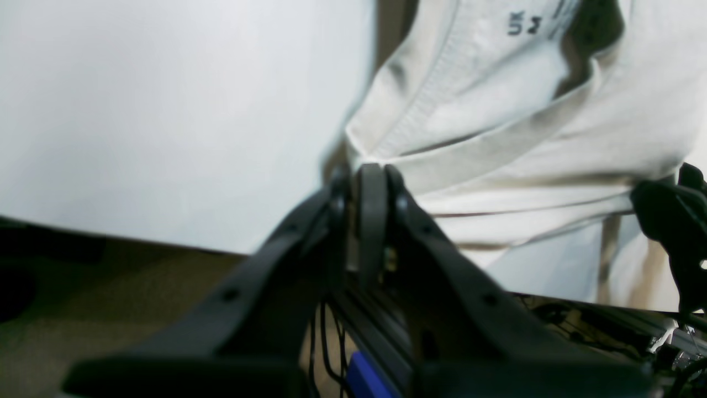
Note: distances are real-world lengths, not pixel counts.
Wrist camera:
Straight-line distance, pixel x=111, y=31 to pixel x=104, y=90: 18 mm.
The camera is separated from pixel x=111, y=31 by 92 mm.
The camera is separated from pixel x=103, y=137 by 97 mm.
